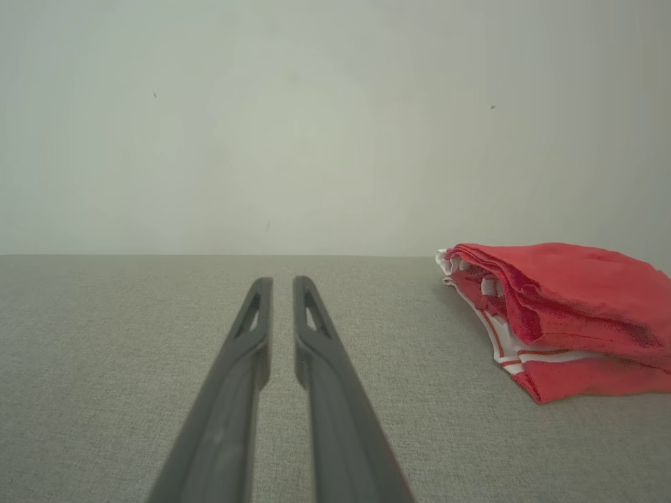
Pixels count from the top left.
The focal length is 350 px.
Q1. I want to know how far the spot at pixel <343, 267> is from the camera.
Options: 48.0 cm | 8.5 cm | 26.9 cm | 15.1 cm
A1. 48.0 cm

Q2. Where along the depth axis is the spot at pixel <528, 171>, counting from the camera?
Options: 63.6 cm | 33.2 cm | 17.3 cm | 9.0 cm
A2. 63.6 cm

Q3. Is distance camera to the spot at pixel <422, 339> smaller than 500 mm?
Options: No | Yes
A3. Yes

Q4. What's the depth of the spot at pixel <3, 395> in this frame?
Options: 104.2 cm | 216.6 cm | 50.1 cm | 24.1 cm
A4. 24.1 cm

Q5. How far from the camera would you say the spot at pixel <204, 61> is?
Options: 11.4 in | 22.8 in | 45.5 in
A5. 22.8 in

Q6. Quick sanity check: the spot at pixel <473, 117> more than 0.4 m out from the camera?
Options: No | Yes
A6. Yes

